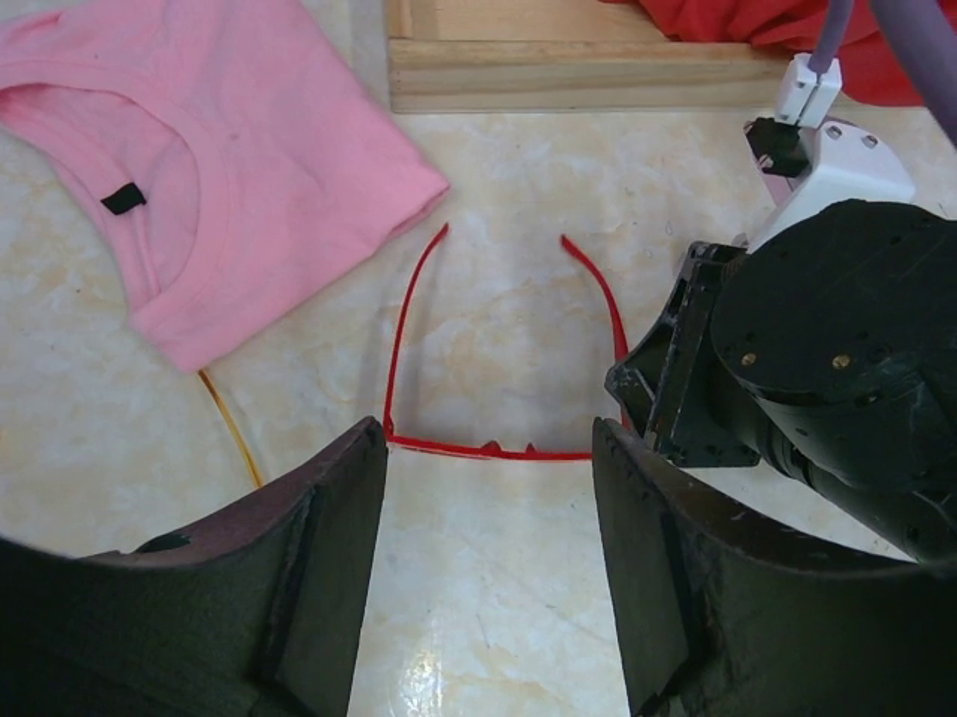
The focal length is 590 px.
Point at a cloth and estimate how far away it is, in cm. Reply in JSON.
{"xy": [274, 175], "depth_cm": 34.7}
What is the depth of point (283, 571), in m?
0.078
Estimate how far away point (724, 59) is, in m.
0.379
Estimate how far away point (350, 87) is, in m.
0.363
